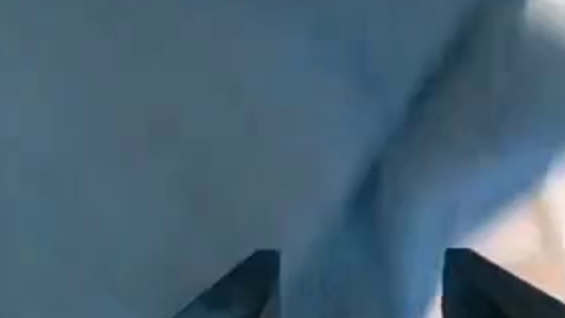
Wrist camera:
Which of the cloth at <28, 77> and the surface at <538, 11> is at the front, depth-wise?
Pretty sure it's the cloth at <28, 77>.
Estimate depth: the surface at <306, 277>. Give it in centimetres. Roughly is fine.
15 cm, roughly.
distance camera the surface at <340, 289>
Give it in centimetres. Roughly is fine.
15 cm.
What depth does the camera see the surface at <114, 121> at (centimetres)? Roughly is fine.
15 cm.
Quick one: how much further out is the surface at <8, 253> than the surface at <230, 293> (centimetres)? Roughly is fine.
Around 5 cm, I think.
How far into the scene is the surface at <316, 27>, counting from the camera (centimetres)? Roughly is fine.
Close to 17 cm.
